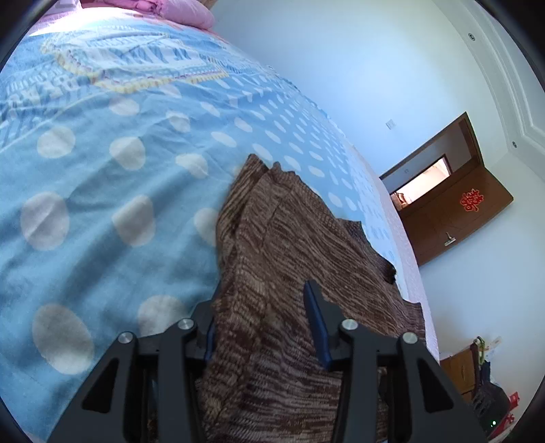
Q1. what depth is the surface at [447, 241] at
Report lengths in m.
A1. 1.688 m

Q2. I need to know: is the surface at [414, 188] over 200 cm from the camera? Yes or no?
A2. Yes

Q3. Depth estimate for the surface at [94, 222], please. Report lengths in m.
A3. 0.077 m

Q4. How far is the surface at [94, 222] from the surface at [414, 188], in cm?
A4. 474.9 cm

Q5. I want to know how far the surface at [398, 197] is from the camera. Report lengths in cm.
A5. 386.0 cm

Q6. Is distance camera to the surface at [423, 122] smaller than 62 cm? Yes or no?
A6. No

